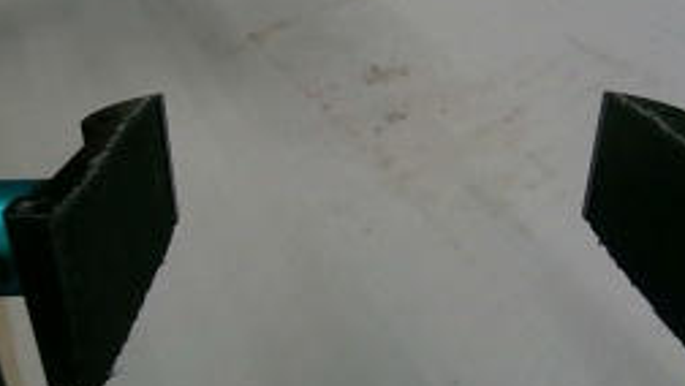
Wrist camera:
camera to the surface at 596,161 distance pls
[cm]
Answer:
~11.6 centimetres.
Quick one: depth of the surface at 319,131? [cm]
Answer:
~24.8 centimetres.
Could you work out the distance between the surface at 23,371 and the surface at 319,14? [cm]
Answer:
~21.3 centimetres.
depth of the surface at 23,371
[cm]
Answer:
~18.8 centimetres.
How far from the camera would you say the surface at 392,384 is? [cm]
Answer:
~17.4 centimetres.
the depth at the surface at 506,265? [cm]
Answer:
~19.7 centimetres.
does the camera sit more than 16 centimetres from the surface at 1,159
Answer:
Yep.
